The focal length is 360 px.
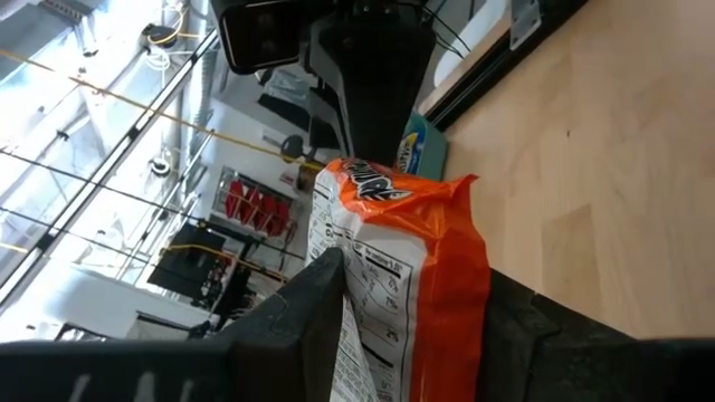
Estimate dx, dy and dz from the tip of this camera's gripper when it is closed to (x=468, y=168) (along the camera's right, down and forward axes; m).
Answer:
(0.140, -0.070, 0.393)

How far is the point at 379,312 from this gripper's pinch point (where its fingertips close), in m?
0.02

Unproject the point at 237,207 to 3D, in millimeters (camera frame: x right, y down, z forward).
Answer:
(-1637, 32, 4824)

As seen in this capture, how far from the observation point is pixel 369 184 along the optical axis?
0.10 m

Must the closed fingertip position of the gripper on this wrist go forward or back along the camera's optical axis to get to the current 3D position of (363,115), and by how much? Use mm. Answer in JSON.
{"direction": "forward", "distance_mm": 59}

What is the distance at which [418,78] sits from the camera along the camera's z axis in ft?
0.57

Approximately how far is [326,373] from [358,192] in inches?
1.79

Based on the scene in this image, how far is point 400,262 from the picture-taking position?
0.08 meters

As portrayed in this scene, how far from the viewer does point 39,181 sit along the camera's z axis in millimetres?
3320

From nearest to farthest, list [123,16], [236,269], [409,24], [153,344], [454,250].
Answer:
[153,344] → [454,250] → [409,24] → [236,269] → [123,16]

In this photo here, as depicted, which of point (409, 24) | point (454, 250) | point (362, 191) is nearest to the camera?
point (454, 250)

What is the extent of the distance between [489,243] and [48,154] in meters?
4.35

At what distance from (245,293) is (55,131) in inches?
93.79

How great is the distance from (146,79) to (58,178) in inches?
55.97

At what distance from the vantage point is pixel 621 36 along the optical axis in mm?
347

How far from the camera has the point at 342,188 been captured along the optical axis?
106 mm

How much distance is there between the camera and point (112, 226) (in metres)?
3.87

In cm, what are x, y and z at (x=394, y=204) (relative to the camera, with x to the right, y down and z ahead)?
(0.8, 0.0, 8.7)

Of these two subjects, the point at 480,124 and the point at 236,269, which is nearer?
the point at 480,124

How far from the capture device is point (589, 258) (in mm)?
273

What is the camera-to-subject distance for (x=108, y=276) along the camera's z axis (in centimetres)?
362.0

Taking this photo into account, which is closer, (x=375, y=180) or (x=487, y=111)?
(x=375, y=180)

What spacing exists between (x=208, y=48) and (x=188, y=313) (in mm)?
3323

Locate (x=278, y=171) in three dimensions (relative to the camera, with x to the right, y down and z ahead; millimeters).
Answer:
(-1215, -498, 5407)

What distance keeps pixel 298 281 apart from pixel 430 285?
2.9 centimetres

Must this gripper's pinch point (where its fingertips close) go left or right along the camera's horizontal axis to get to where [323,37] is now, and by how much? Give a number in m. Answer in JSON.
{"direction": "left", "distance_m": 0.027}

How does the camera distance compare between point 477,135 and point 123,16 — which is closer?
point 477,135
